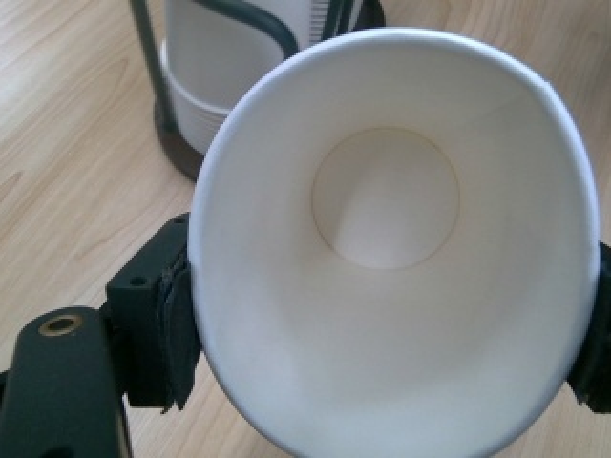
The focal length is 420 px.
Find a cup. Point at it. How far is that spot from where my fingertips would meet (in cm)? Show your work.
Where the fingertips would meet: pixel (358, 236), depth ≈ 11.2 cm
Cup: pixel (394, 237), depth ≈ 13.9 cm
Ahead = object depth − fingertip depth = 13.9 − 11.2 = 2.7 cm
Right of the fingertips ≈ 1.5 cm
Down from the fingertips ≈ 0.1 cm
Total distance = √(ahead² + right² + down²) = √(2.7² + 1.5² + 0.1²) = 3.1 cm
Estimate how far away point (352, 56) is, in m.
0.07
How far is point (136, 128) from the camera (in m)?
0.26
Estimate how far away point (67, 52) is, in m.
0.27
